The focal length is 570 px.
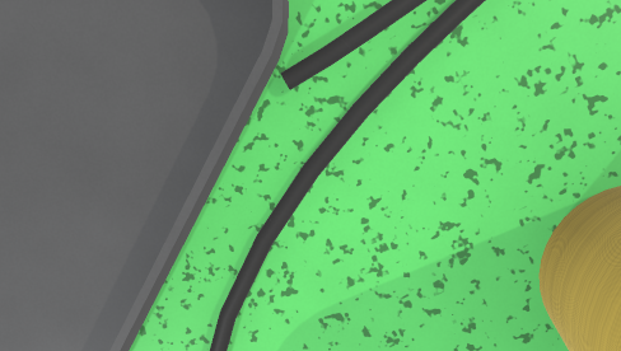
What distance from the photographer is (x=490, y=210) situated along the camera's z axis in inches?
6.48

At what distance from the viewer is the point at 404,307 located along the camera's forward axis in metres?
0.17

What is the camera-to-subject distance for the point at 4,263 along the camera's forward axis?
167 mm

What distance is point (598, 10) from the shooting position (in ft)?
0.52

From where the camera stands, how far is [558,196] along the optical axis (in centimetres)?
16.4

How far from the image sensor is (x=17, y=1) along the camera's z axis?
157mm

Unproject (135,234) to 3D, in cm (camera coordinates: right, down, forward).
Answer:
(-5.2, 1.8, 16.5)

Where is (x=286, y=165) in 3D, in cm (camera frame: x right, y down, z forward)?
(-0.7, -0.2, 16.4)

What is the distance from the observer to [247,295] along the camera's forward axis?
17.0 cm

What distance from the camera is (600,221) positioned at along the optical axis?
5.57 inches

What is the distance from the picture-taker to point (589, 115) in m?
0.16
